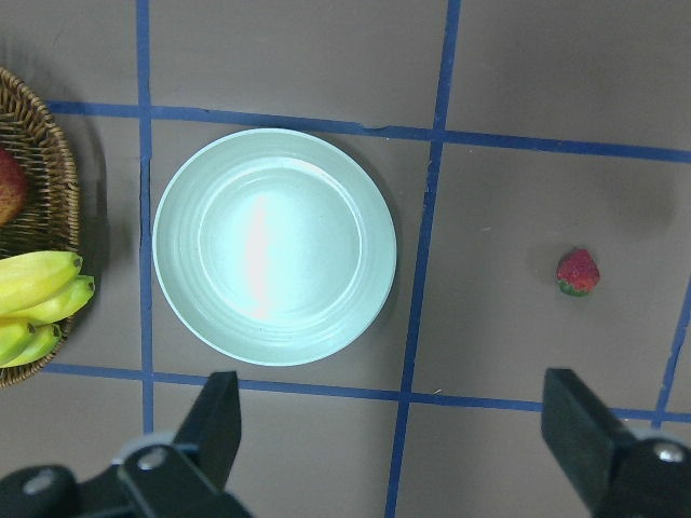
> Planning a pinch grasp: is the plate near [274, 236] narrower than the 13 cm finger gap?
No.
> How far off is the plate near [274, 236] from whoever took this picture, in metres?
0.424 m.
